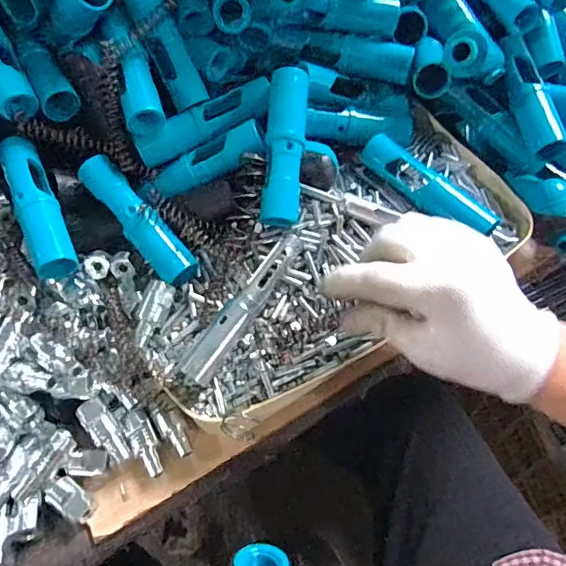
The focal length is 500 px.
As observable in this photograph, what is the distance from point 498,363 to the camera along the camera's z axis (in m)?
0.290

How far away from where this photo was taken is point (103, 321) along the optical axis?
396 mm

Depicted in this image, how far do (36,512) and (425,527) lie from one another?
0.358m

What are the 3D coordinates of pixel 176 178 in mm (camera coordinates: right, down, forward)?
(-87, -86, 413)

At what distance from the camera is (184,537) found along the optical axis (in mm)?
878

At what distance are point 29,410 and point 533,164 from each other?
460mm

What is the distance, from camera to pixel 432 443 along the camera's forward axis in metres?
0.547

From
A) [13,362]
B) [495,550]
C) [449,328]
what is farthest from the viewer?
[495,550]

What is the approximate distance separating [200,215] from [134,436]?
179 mm

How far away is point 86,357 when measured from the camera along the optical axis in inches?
15.06

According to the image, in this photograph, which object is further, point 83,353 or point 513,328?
point 83,353

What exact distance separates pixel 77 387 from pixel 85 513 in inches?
3.55

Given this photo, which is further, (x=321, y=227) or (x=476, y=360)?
(x=321, y=227)

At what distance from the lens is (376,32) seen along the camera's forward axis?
427 millimetres

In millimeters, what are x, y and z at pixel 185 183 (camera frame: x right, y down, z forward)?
(-80, -81, 412)

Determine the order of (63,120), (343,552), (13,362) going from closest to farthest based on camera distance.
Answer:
(13,362) → (63,120) → (343,552)

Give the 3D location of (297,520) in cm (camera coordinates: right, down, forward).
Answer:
(2.7, 43.2, 91.5)

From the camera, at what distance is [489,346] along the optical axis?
0.934ft

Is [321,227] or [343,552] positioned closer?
[321,227]

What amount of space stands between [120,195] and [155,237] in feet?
0.146

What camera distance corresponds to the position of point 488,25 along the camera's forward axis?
0.488 metres

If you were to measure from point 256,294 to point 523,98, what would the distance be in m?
0.294

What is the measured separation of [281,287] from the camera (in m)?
0.399
